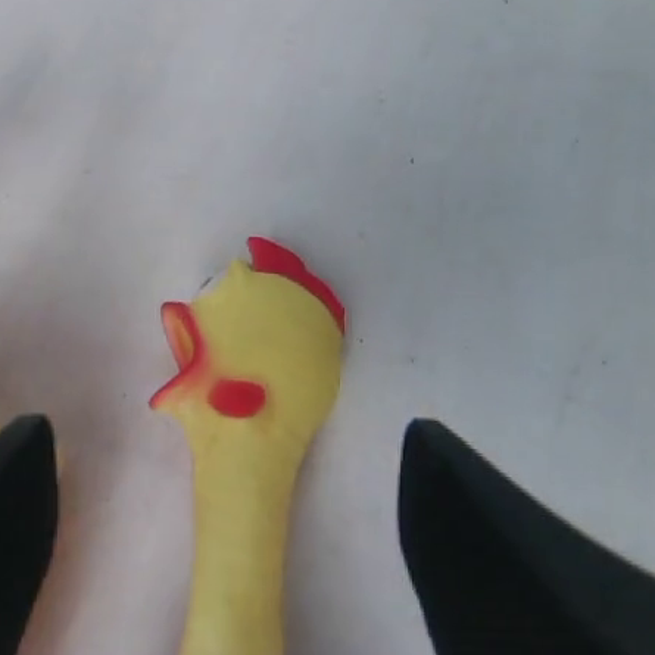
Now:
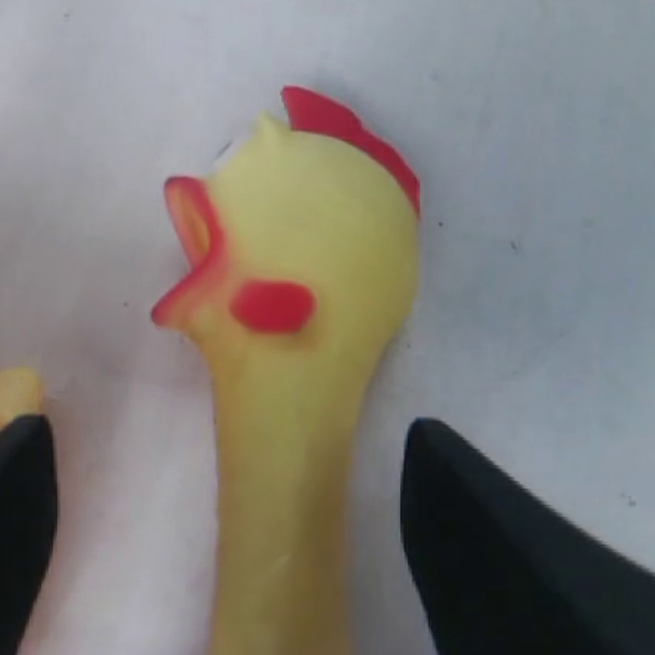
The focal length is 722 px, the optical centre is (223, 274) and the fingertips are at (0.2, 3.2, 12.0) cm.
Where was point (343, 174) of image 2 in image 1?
[292, 302]
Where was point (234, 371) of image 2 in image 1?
[208, 445]
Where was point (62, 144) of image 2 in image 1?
[79, 272]
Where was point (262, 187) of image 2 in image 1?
[232, 312]
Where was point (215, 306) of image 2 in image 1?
[196, 397]
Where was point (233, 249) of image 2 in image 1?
[211, 355]
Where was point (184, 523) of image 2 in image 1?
[162, 568]
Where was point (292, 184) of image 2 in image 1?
[253, 310]
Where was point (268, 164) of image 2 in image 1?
[238, 293]
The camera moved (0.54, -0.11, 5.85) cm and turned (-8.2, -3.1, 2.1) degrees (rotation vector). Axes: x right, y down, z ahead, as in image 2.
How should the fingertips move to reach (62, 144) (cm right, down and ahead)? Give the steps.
In image 1: (79, 272)
Lens distortion: small
Corrected for the turn = (79, 272) rotated by (8.2, 3.1, -2.1) degrees = (116, 173)
Shift in x = 116 − 62 = 54 px
Pixels from centre = 116 − 223 = -107 px
Depth = (focal length × move right − pixels from centre × move ahead) ÷ shift = (722 × 0.54 − (-107) × 5.85) ÷ 54 = (389.88 − (-625.95)) ÷ 54 = 1015.83 ÷ 54 = 18.8 cm
Right of the camera = (x − centre x) × depth ÷ focal length = (62 − 223) × 18.8 ÷ 722 = -4.2 cm
Down from the camera = (y − centre y) × depth ÷ focal length = (144 − 274) × 18.8 ÷ 722 = -3.4 cm
From the fingertips = (right, down, depth) − fingertips = (-4.2, -3.4, 18.8) − (0.2, 3.2, 12.0) = (-4.4, -6.6, 6.8) cm
Would the fingertips close on that exact spot? no
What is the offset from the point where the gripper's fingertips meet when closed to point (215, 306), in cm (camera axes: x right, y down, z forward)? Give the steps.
In image 1: (196, 397)
Lens distortion: small
Corrected for the turn = (196, 397) rotated by (8.2, 3.1, -2.1) degrees = (238, 293)
Shift in x = 238 − 215 = 23 px
Pixels from centre = 238 − 223 = 15 px
Depth = (focal length × move right − pixels from centre × move ahead) ÷ shift = (722 × 0.54 − 15 × 5.85) ÷ 23 = (389.88 − 87.75) ÷ 23 = 302.13 ÷ 23 = 13.1 cm
Right of the camera = (x − centre x) × depth ÷ focal length = (215 − 223) × 13.1 ÷ 722 = -0.1 cm
Down from the camera = (y − centre y) × depth ÷ focal length = (306 − 274) × 13.1 ÷ 722 = 0.6 cm
From the fingertips = (right, down, depth) − fingertips = (-0.1, 0.6, 13.1) − (0.2, 3.2, 12.0) = (-0.3, -2.6, 1.1) cm
Would the fingertips close on that exact spot? no
